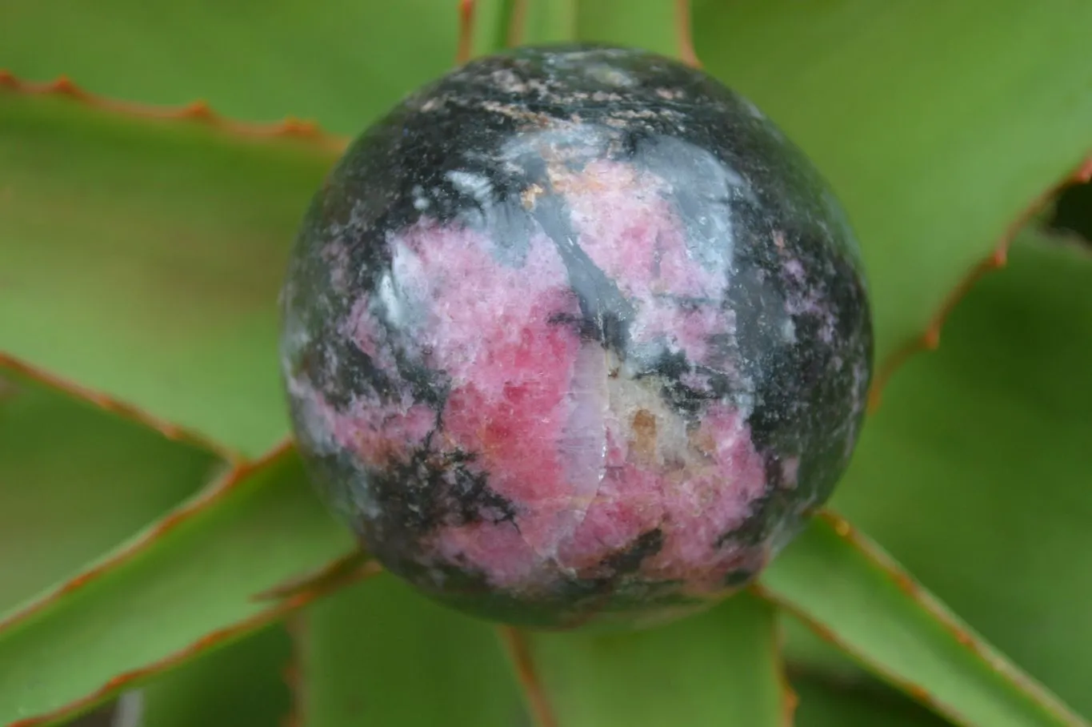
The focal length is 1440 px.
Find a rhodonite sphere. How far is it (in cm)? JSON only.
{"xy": [574, 339], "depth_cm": 14.4}
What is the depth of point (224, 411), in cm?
19.5
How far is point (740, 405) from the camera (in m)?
0.148
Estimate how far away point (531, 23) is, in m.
0.195
